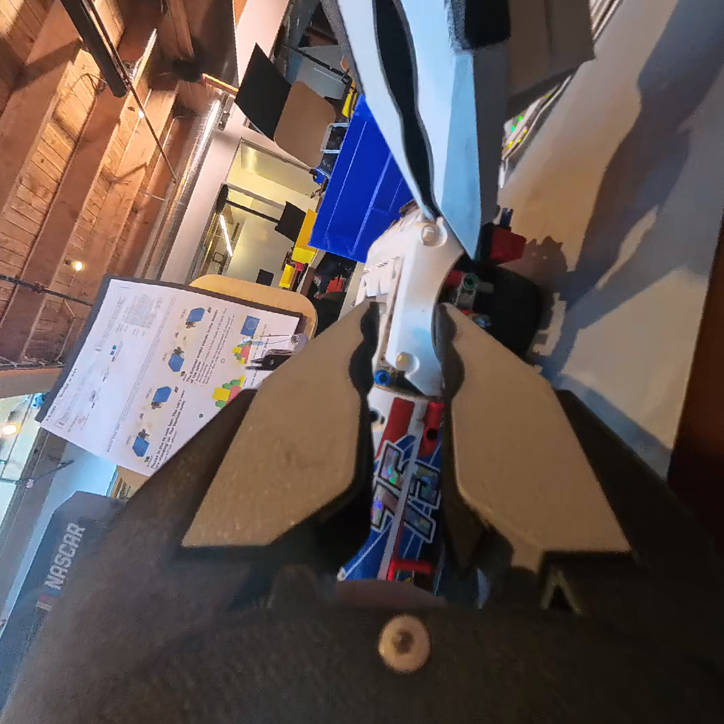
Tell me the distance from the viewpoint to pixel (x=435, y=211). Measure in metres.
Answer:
0.145 m
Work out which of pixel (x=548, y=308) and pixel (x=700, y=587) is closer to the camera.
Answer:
Pixel (x=700, y=587)
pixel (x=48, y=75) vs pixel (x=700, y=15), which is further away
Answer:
Pixel (x=48, y=75)
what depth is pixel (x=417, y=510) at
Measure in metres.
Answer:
0.170 m
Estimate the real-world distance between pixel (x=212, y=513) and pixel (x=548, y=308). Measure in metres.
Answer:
0.157 m
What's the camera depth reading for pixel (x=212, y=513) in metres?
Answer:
0.073 m
